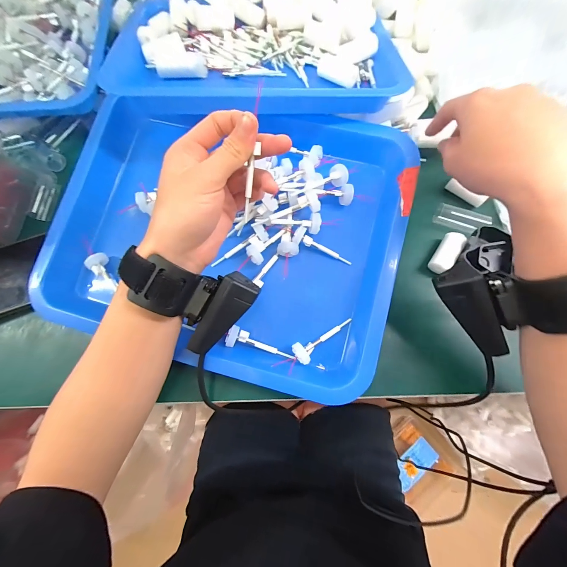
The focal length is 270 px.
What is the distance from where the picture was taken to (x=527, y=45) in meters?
0.293

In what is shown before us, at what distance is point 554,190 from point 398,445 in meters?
0.924

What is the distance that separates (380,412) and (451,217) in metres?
0.341

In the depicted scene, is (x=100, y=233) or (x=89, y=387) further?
(x=100, y=233)

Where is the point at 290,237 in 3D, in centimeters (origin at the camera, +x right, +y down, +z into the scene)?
(0.7, -4.6, 26.6)

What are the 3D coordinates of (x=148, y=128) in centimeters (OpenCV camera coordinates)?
(-16.1, -18.5, 31.9)

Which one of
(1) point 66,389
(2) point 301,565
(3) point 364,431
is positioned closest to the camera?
(1) point 66,389

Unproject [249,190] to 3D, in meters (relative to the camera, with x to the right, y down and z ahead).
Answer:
(-0.026, -0.071, 0.204)

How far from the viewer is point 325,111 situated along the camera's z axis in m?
0.283

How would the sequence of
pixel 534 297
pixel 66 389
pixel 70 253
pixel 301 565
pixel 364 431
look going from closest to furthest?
pixel 534 297, pixel 66 389, pixel 70 253, pixel 301 565, pixel 364 431

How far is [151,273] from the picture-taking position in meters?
0.178

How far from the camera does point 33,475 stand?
0.198 m

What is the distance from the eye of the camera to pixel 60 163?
330 mm

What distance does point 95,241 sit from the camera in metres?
0.290

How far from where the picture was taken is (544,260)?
161 mm

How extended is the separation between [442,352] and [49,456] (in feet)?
1.119

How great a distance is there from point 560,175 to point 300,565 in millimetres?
425

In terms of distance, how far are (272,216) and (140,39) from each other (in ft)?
0.774

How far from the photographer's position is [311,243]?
0.262 m

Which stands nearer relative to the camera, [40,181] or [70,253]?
[70,253]

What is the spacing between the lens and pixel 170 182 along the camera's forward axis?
0.184 metres

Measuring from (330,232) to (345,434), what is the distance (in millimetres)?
323

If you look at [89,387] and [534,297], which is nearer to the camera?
[534,297]
